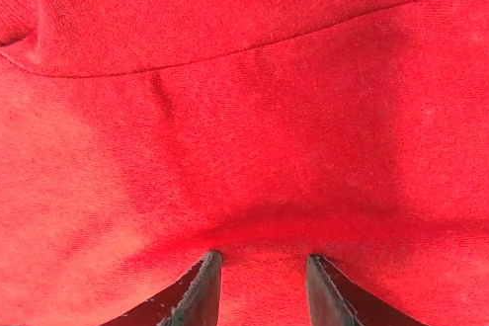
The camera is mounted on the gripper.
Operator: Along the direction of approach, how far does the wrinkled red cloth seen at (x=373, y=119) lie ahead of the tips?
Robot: Roughly 2.2cm.
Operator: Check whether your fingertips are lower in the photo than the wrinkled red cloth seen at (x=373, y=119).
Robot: Yes.
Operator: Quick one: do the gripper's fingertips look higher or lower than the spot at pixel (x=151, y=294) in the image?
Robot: Higher.
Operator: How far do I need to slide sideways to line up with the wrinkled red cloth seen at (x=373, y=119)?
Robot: 3.7cm to the right.
